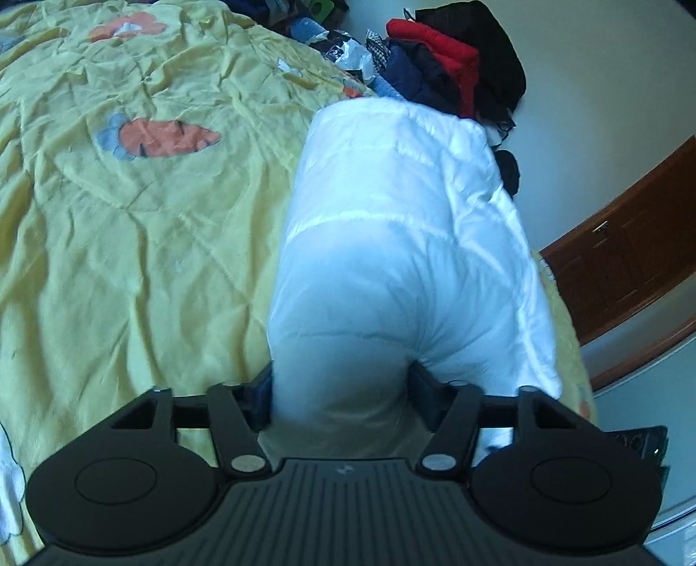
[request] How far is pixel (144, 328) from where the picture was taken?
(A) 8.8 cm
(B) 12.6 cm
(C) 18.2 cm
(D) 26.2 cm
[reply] (B)
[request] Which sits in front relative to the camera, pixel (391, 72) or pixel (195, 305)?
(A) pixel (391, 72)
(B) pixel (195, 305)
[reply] (B)
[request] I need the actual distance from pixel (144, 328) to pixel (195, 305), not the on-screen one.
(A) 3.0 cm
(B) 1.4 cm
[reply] (A)
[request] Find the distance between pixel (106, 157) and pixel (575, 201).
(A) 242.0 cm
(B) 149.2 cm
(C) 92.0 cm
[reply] (A)
